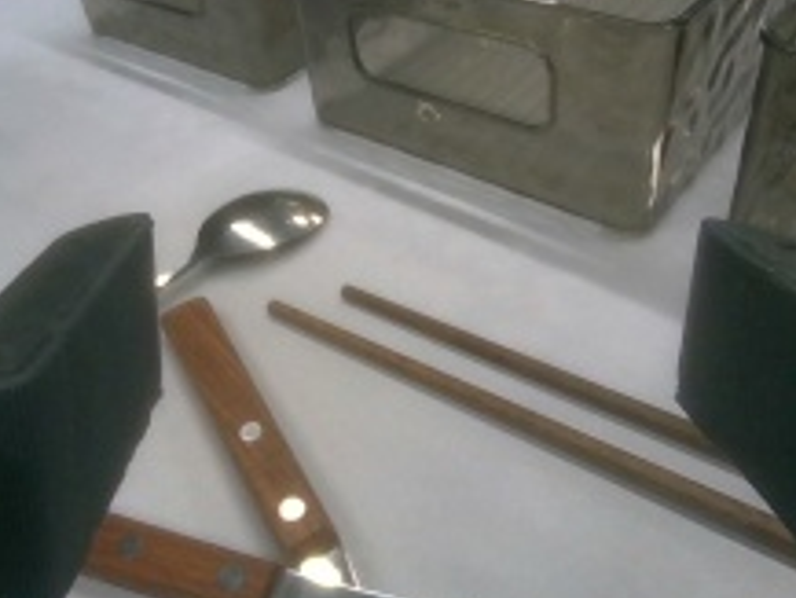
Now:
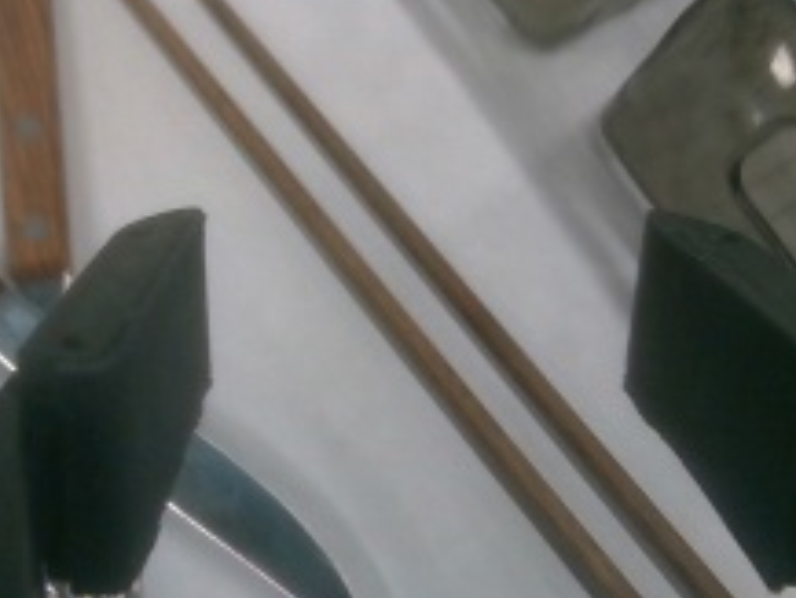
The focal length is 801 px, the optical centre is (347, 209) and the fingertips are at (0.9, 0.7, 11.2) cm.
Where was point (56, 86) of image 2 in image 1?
[262, 394]
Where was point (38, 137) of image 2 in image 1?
[264, 434]
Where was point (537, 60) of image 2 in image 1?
[643, 243]
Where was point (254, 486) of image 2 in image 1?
out of view
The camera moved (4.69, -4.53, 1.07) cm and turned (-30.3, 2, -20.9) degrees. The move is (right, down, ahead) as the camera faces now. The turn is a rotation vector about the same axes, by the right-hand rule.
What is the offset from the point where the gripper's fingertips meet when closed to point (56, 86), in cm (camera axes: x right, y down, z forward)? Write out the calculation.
Same point in image 1: (262, 394)
Lens distortion: small
With the camera's turn undone = (262, 394) rotated by (30.3, -2, 20.9) degrees = (248, -82)
Parallax in x = 248 − 56 = 192 px
Pixels from centre = 248 − 347 = -99 px
Depth = (focal length × move right − pixels from centre × move ahead) / parallax = (801 × 4.69 − (-99) × 1.07) / 192 = (3756.69 − (-105.93)) / 192 = 3862.62 / 192 = 20.1 cm
Right of the camera = (x − centre x) × depth / focal length = (56 − 347) × 20.1 / 801 = -7.3 cm
Down from the camera = (y − centre y) × depth / focal length = (86 − 209) × 20.1 / 801 = -3.1 cm
From the fingertips = (right, down, depth) − fingertips = (-7.3, -3.1, 20.1) − (0.9, 0.7, 11.2) = (-8.2, -3.8, 8.9) cm
Would the fingertips close on that exact spot? no
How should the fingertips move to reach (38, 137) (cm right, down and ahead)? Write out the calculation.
Same point in image 1: (264, 434)
Lens distortion: small
With the camera's turn undone = (264, 434) rotated by (30.3, -2, 20.9) degrees = (238, -41)
Parallax in x = 238 − 38 = 200 px
Pixels from centre = 238 − 347 = -109 px
Depth = (focal length × move right − pixels from centre × move ahead) / parallax = (801 × 4.69 − (-109) × 1.07) / 200 = (3756.69 − (-116.63)) / 200 = 3873.32 / 200 = 19.4 cm
Right of the camera = (x − centre x) × depth / focal length = (38 − 347) × 19.4 / 801 = -7.5 cm
Down from the camera = (y − centre y) × depth / focal length = (137 − 209) × 19.4 / 801 = -1.7 cm
From the fingertips = (right, down, depth) − fingertips = (-7.5, -1.7, 19.4) − (0.9, 0.7, 11.2) = (-8.4, -2.4, 8.2) cm
Would the fingertips close on that exact spot? no
